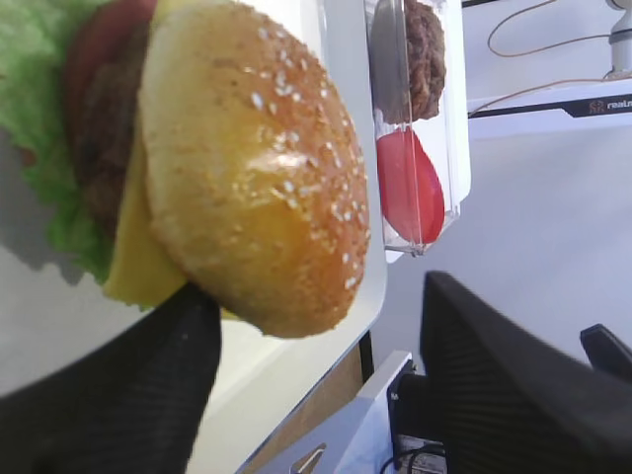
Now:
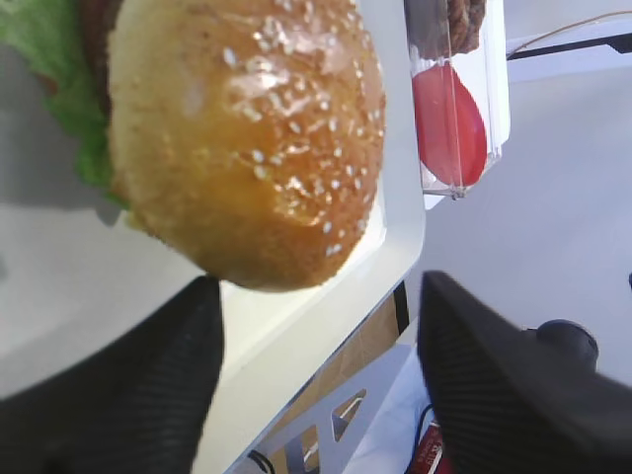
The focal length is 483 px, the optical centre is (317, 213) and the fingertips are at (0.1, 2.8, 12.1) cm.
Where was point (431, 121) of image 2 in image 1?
[393, 182]
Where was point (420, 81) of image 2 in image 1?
[383, 144]
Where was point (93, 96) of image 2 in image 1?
[68, 164]
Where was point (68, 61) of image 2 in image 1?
[48, 134]
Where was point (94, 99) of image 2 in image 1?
[69, 167]
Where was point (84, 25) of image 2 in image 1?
[66, 101]
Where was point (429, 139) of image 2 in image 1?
[391, 198]
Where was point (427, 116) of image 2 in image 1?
[389, 176]
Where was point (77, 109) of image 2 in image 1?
[54, 177]
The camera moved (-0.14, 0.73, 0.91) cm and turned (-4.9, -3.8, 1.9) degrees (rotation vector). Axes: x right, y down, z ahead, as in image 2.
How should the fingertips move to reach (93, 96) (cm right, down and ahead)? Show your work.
In image 1: (68, 164)
Lens distortion: small
With the camera's turn undone = (68, 164) rotated by (4.9, 3.8, -1.9) degrees = (103, 132)
Disparity in y = 132 - 96 = 36 px
Pixels from centre = 132 - 213 = -81 px
Depth = (focal length × move down - pixels from centre × move ahead) / disparity = (483 × 0.73 - (-81) × 0.91) / 36 = (352.59 - (-73.71)) / 36 = 426.3 / 36 = 11.8 cm
Right of the camera = (x - centre x) × depth / focal length = (93 - 317) × 11.8 / 483 = -5.5 cm
Down from the camera = (y - centre y) × depth / focal length = (96 - 213) × 11.8 / 483 = -2.9 cm
From the fingertips = (right, down, depth) - fingertips = (-5.5, -2.9, 11.8) - (0.1, 2.8, 12.1) = (-5.6, -5.7, -0.3) cm
Would closing now pinch that exact spot? no
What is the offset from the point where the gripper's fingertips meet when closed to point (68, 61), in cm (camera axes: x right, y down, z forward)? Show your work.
In image 1: (48, 134)
Lens distortion: small
With the camera's turn undone = (48, 134) rotated by (4.9, 3.8, -1.9) degrees = (81, 103)
Disparity in y = 103 - 61 = 42 px
Pixels from centre = 103 - 213 = -110 px
Depth = (focal length × move down - pixels from centre × move ahead) / disparity = (483 × 0.73 - (-110) × 0.91) / 42 = (352.59 - (-100.1)) / 42 = 452.69 / 42 = 10.8 cm
Right of the camera = (x - centre x) × depth / focal length = (68 - 317) × 10.8 / 483 = -5.6 cm
Down from the camera = (y - centre y) × depth / focal length = (61 - 213) × 10.8 / 483 = -3.4 cm
From the fingertips = (right, down, depth) - fingertips = (-5.6, -3.4, 10.8) - (0.1, 2.8, 12.1) = (-5.7, -6.2, -1.3) cm
Would closing now pinch that exact spot? no
